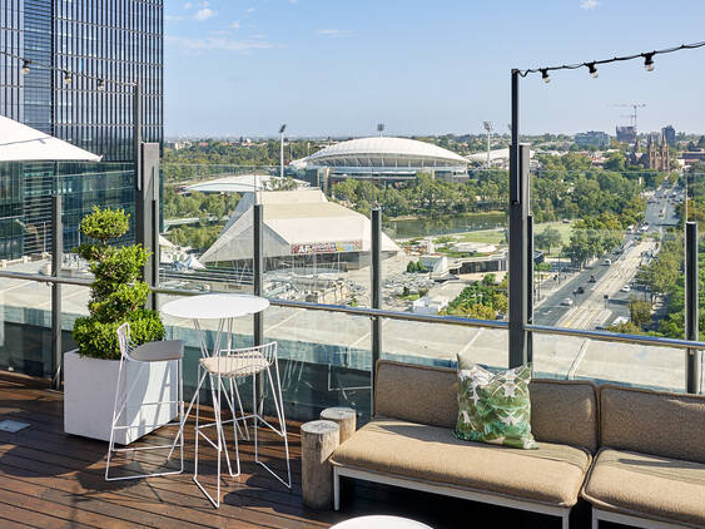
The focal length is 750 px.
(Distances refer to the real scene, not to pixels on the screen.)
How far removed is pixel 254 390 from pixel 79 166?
2878mm

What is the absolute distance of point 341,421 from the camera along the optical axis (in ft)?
14.1

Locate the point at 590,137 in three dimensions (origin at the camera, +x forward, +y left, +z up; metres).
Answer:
(5.30, -1.70, 0.91)

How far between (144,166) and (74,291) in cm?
133

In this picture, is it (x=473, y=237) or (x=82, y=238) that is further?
(x=82, y=238)

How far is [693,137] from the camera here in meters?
4.62

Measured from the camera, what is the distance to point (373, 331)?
5213 millimetres

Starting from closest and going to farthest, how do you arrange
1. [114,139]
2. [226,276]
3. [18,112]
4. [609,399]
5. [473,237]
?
[609,399], [473,237], [226,276], [114,139], [18,112]

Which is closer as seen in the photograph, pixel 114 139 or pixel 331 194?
pixel 331 194

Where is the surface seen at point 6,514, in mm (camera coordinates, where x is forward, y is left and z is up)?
(4095, 1860, -1346)

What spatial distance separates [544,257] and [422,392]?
1141 millimetres

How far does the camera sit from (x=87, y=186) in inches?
263

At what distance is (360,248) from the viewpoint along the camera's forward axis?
5251 millimetres

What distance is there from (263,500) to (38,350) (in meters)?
3.41

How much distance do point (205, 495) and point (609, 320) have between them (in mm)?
2575

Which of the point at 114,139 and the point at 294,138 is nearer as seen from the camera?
the point at 294,138

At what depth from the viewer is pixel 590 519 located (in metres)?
3.86

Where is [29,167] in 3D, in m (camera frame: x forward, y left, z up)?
(7.34, 3.12, 0.94)

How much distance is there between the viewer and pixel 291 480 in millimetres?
4514

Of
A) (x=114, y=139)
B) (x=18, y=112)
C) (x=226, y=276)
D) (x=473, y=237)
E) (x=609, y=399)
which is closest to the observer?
(x=609, y=399)

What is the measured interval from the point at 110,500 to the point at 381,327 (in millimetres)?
2023

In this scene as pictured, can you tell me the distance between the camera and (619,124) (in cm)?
567

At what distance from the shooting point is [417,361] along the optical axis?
5062mm
